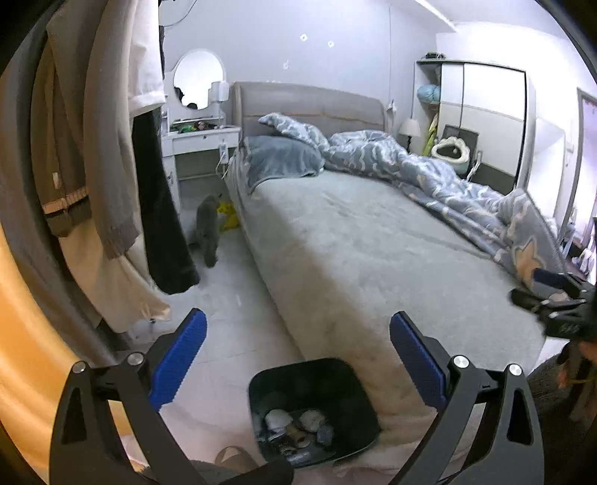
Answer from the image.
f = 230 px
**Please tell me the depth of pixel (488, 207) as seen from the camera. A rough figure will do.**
About 0.6 metres.

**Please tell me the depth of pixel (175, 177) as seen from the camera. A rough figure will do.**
About 1.4 metres.

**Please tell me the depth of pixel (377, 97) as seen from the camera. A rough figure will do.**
About 2.0 metres.

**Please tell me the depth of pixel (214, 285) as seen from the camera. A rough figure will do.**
About 1.0 metres.

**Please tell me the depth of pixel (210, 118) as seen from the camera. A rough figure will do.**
About 1.5 metres.

